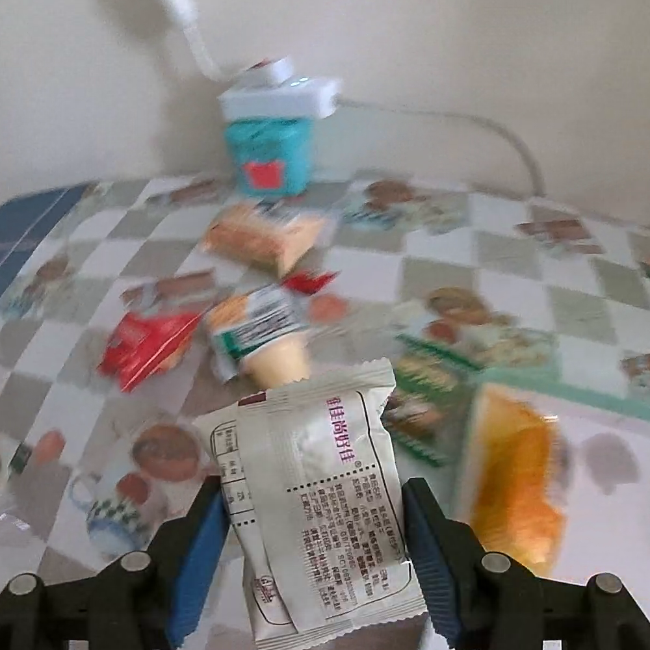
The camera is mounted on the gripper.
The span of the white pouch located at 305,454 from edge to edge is 4.8 centimeters.
